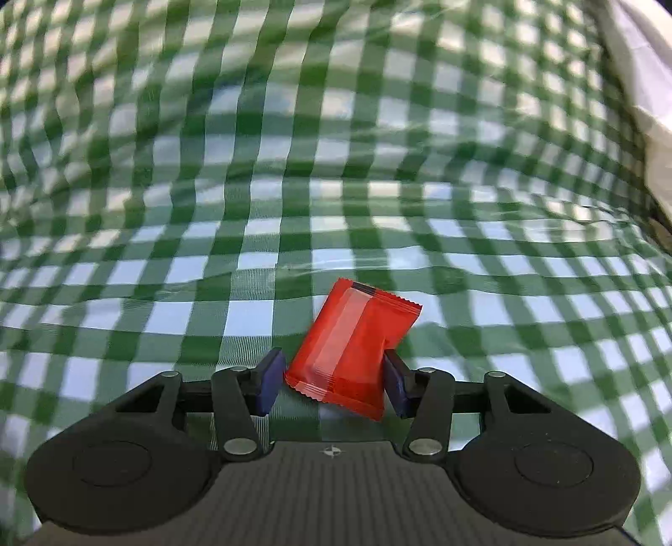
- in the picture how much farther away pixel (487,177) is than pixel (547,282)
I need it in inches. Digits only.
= 3.7
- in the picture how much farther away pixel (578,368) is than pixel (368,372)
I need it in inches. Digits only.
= 1.5
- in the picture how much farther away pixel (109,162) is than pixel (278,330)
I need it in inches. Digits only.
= 2.8
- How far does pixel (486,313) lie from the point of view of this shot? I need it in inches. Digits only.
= 8.5
